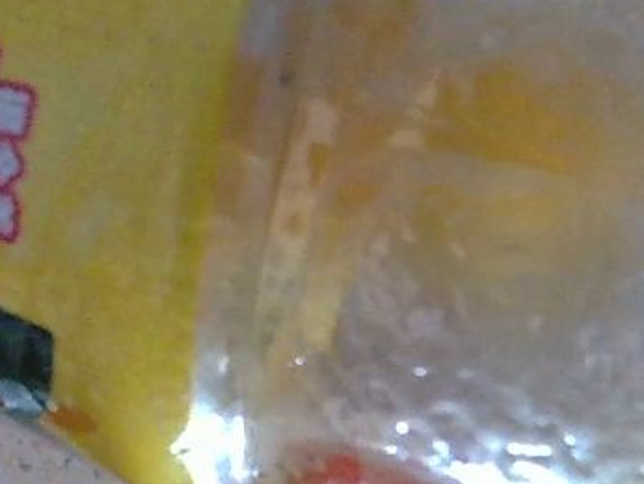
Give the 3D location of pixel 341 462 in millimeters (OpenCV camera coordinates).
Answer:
(1, 15, 50)

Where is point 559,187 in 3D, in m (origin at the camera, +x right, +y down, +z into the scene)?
(0.016, -0.004, 0.049)

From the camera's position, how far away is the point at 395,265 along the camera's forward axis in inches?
1.87

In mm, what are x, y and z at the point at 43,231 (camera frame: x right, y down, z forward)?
(-17, -1, 44)

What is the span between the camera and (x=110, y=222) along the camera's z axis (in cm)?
4.3

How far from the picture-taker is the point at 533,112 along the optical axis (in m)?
0.049

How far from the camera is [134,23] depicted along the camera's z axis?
0.133 ft

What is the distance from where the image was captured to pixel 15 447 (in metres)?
0.126

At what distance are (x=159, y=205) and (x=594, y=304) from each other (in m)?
0.029

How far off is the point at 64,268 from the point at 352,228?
18 millimetres

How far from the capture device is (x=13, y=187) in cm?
4.4

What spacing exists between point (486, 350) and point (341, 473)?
13 millimetres

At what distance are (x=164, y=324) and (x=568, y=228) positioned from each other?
27 millimetres

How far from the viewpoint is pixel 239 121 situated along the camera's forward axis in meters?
0.041

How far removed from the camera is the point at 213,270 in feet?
0.143

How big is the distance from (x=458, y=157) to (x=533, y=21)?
0.012 meters

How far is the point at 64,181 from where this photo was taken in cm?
4.3
